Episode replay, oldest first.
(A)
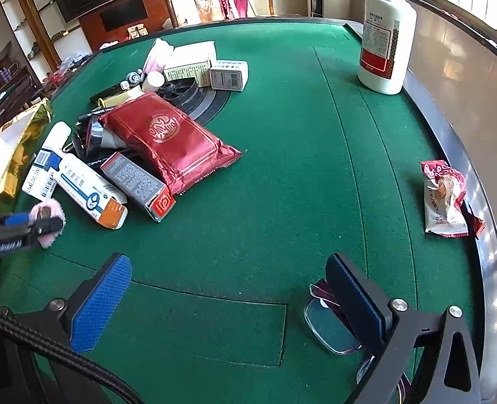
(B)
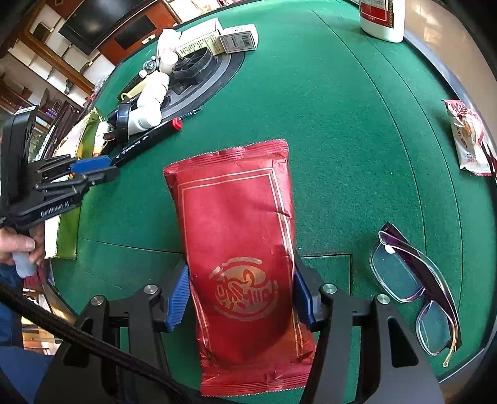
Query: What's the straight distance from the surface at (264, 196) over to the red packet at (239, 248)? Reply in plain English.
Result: Straight line: 3.0 centimeters.
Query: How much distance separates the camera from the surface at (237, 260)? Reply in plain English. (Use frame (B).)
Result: It's roughly 9.7 centimeters from the lens.
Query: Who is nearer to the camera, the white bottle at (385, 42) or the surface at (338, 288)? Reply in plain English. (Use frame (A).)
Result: The surface at (338, 288) is in front.
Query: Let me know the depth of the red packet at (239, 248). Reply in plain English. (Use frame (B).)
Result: Estimated at 9.7 centimeters.
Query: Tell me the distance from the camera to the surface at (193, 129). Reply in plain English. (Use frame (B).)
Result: Estimated at 19.4 centimeters.
